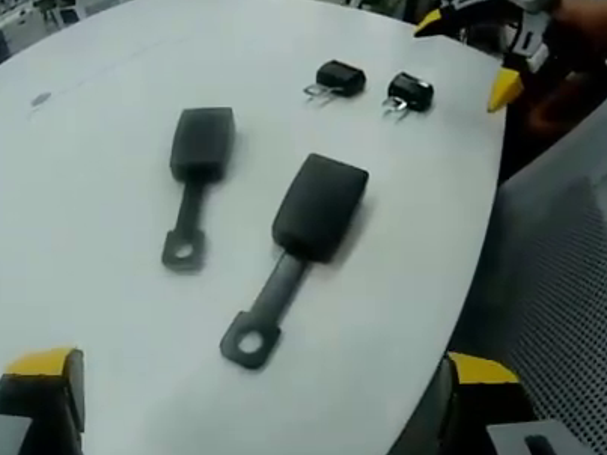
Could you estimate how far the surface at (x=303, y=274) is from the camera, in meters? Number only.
0.209

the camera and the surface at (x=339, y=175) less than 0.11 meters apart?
no

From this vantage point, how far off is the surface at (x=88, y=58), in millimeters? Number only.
429

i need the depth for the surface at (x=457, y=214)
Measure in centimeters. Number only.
25.3

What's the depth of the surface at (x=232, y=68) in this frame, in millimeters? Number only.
384

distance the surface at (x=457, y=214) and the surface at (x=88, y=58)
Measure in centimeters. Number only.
63.1

